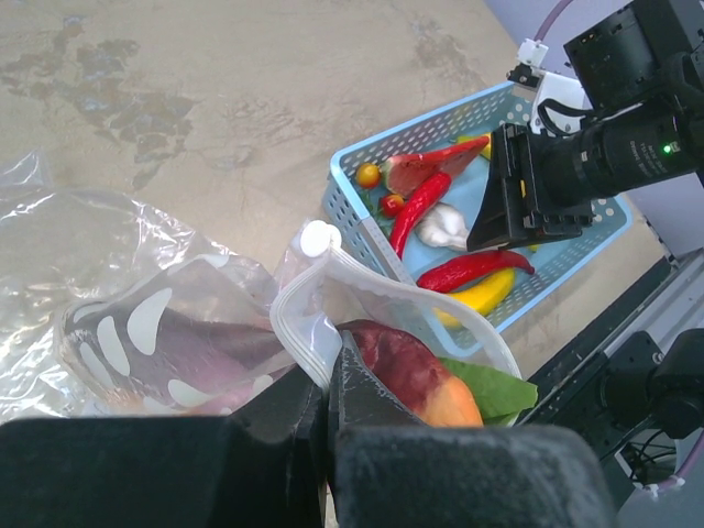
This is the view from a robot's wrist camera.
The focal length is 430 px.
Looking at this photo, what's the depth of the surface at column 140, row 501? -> Its depth is about 1.1 inches.
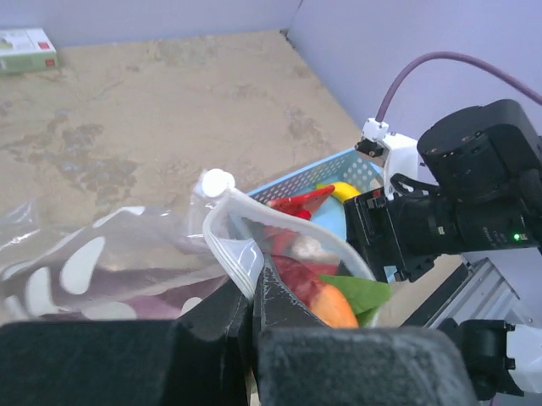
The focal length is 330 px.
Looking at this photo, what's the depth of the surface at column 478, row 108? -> Its depth is about 9.3 inches.
